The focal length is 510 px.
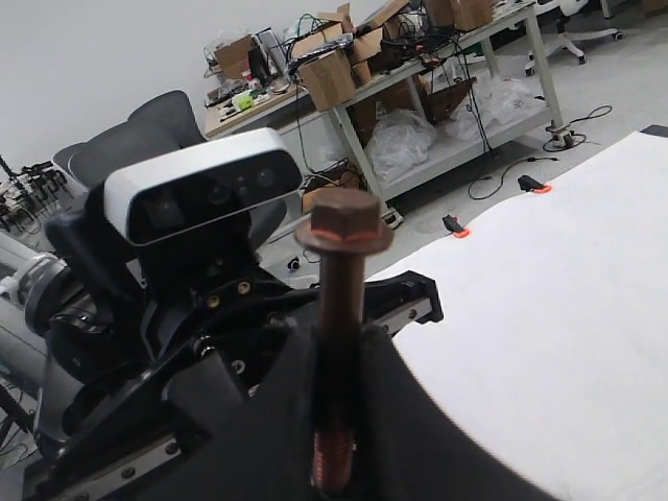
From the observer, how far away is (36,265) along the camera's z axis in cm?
32.2

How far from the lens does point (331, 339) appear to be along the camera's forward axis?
0.338ft

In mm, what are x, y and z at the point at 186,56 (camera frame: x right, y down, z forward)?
(-1012, -1125, 3381)

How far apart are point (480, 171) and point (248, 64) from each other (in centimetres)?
168.8

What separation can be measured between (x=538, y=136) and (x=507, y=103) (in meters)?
0.264

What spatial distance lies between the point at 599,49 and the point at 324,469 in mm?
3916

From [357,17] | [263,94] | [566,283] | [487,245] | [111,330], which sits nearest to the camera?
[111,330]

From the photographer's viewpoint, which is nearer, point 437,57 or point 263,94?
point 437,57

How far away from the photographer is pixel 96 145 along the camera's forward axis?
2.346m

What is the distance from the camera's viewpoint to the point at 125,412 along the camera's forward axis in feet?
0.579

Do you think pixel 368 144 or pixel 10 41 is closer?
pixel 368 144

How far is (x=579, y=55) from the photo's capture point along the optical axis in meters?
3.351

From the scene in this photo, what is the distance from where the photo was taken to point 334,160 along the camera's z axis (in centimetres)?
281.8

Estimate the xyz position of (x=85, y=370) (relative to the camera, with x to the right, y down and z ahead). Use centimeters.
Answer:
(-14.4, 8.1, 29.1)

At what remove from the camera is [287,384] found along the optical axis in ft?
0.307

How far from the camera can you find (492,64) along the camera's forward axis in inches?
110.71

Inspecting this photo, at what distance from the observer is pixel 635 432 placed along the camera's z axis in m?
0.356

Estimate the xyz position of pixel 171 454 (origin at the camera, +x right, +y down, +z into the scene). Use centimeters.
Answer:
(-5.7, 7.8, 17.6)

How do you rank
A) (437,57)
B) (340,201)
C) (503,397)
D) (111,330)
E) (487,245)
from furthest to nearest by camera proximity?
(437,57) > (487,245) > (503,397) > (111,330) > (340,201)

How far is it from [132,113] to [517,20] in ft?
8.130

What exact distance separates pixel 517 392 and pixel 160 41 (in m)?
3.445

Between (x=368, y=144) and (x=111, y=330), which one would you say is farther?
(x=368, y=144)

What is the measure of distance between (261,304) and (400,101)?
262.1cm
